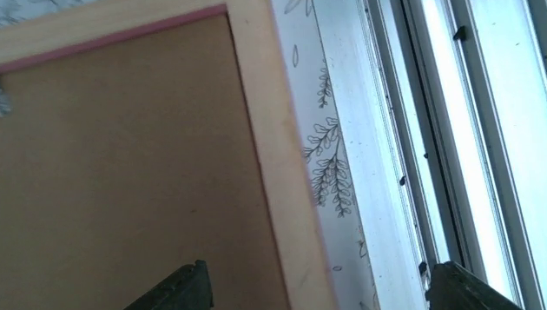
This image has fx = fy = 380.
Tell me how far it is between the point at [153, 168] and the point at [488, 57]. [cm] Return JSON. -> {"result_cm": 14.0}
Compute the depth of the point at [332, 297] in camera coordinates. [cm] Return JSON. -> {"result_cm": 14.6}
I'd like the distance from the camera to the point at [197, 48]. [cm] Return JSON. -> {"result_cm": 15.3}
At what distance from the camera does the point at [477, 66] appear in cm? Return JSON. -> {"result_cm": 13.9}
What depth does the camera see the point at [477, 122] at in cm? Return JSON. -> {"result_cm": 14.0}
